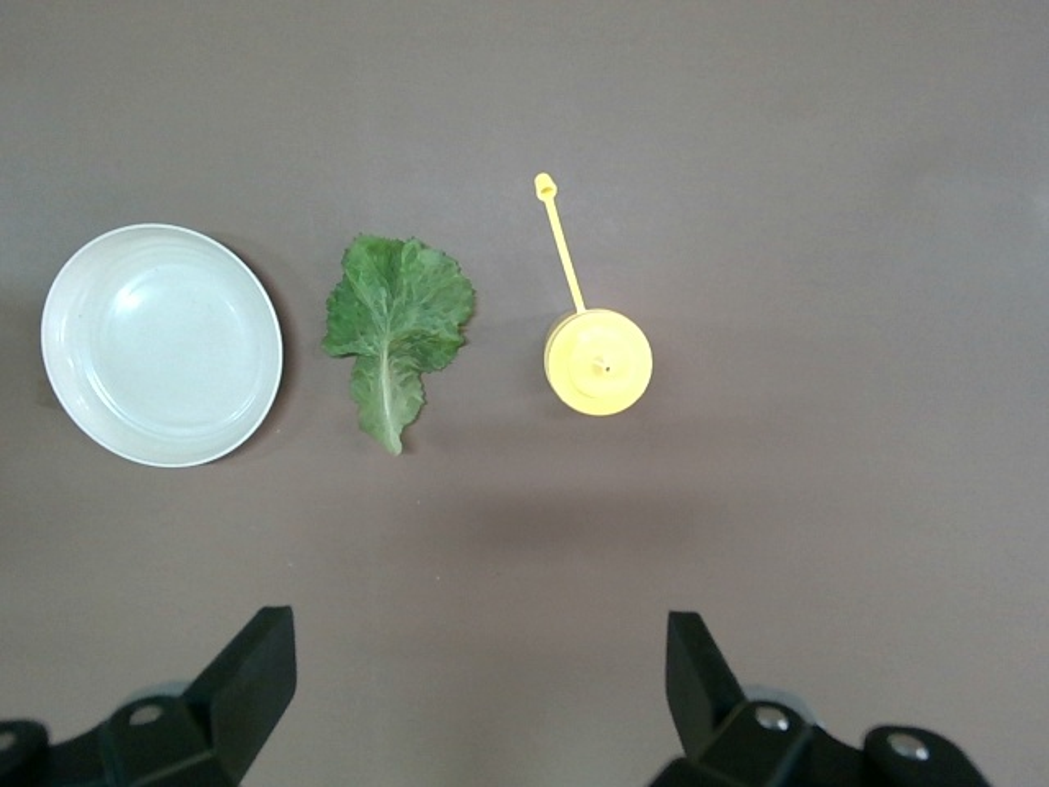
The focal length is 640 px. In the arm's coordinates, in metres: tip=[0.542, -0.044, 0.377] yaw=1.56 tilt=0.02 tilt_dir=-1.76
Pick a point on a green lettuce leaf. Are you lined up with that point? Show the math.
Green lettuce leaf: at (402, 299)
Spot straight below the gripper: (521, 416)
Error right in the picture ~ -0.096 m
Error up in the picture ~ 0.099 m
Picture right, in the arm's axes = (cos(yaw), sin(yaw)) = (cos(1.56), sin(1.56)) = (0.011, 1.000)
Picture up, in the arm's axes = (-sin(yaw), cos(yaw)) = (-1.000, 0.011)
Move = error right * picture right + error up * picture up = -0.096 * (0.011, 1.000) + 0.099 * (-1.000, 0.011) = (-0.100, -0.095) m
Target = tip + move = (0.542, -0.044) + (-0.100, -0.095) = (0.442, -0.139) m
Length of the move = sqrt((-0.100)**2 + (-0.095)**2) = 0.138 m
Lined up (within 0.02 m)? 0.138 >= 0.02, so no
